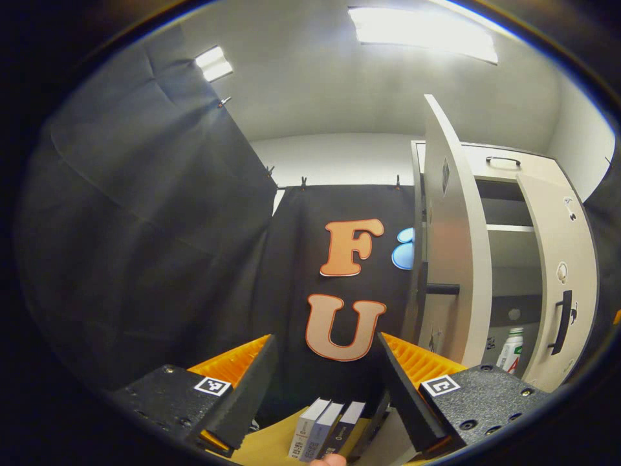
Operator: How far does the camera sit from the spot at column 268, row 137 (feet)? Return JSON.
Robot: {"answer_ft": 7.2}
Operator: Compute the depth of the spot at column 396, row 99 in camera coordinates. In feet, please. Return JSON.
Robot: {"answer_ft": 4.5}
Operator: what is distance of the spot at column 341, row 105 to the camera
In feet, please. Return JSON.
Robot: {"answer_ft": 5.2}
